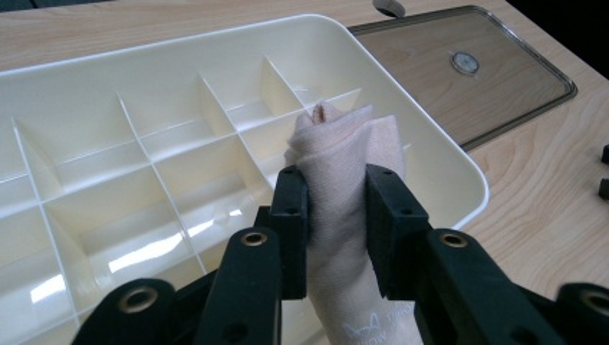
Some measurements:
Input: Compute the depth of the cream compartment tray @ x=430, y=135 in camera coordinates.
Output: 22.2 centimetres.
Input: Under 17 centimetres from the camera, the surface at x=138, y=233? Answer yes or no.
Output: No.
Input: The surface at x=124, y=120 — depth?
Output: 22.6 centimetres.
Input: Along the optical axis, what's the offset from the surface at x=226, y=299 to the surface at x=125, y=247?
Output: 14.9 centimetres.
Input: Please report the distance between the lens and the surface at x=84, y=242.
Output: 19.8 centimetres.
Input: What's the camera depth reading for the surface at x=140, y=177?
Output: 18.9 centimetres.
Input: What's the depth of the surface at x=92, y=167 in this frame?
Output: 22.4 centimetres.
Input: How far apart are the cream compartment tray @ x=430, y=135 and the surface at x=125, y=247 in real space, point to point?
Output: 22.0 centimetres.
